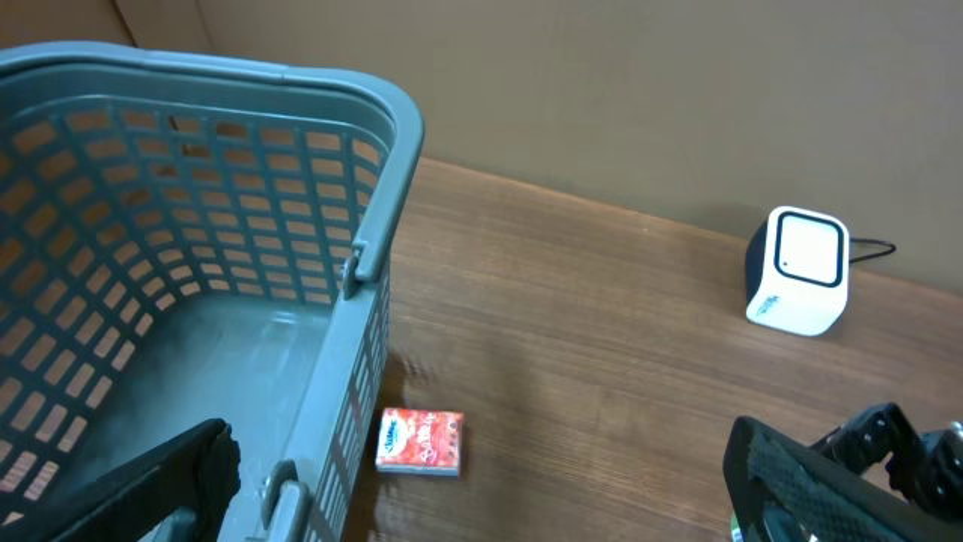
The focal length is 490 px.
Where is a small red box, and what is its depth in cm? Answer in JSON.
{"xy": [419, 435], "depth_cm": 43.0}
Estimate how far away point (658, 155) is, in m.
0.623
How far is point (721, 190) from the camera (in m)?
0.632
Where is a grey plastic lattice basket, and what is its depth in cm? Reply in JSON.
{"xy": [196, 164], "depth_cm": 38.0}
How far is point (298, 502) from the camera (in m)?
0.162
